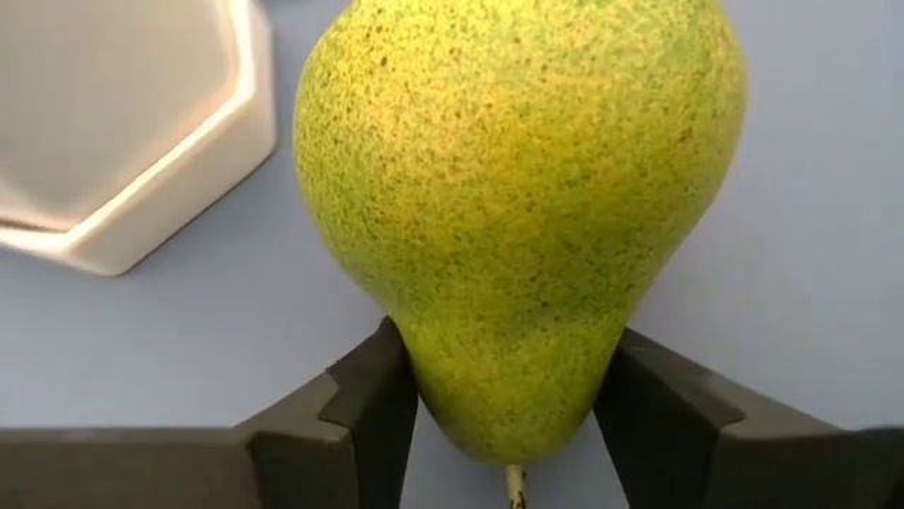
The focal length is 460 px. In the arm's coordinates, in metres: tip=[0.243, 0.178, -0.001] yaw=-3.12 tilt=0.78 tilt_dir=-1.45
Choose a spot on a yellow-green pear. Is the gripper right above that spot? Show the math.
Yellow-green pear: at (523, 212)
Going straight down, the gripper lands at: (497, 338)
Error right in the image ≈ 0.005 m
Error up in the image ≈ 0.004 m
Image right, in the arm's axes = (cos(yaw), sin(yaw)) = (cos(-3.12), sin(-3.12)) = (-1.000, -0.022)
Image up, in the arm's axes = (-sin(yaw), cos(yaw)) = (0.022, -1.000)
Move = error right × image right + error up × image up = 0.005 × (-1.000, -0.022) + 0.004 × (0.022, -1.000) = (-0.005, -0.004) m
New position = tip + move = (0.243, 0.178) + (-0.005, -0.004) = (0.238, 0.174) m
Length of the move = √((-0.005)² + (-0.004)²) = 0.006 m
Lined up (within 0.02 m)? 0.006 < 0.02, so yes
